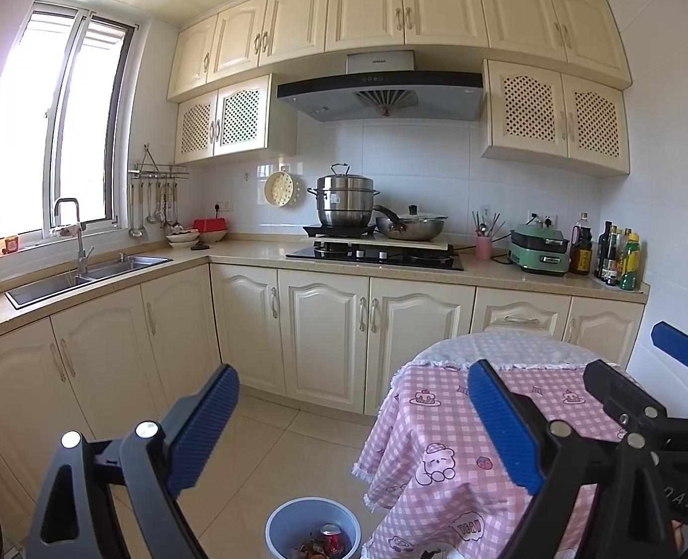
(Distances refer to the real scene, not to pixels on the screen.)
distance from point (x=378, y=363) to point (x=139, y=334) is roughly 3.3 feet
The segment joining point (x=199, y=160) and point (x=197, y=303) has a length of 3.1 feet.
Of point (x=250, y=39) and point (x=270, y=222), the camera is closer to point (x=250, y=39).
